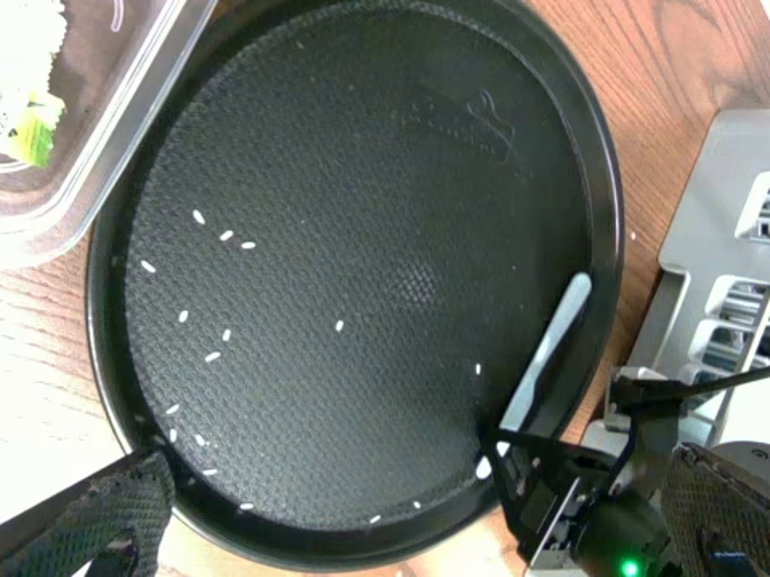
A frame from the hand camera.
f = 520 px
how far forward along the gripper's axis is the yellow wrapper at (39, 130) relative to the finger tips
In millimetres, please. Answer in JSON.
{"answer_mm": 119}

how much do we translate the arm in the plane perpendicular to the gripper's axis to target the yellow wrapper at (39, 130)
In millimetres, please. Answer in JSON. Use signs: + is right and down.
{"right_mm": -135, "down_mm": -42}

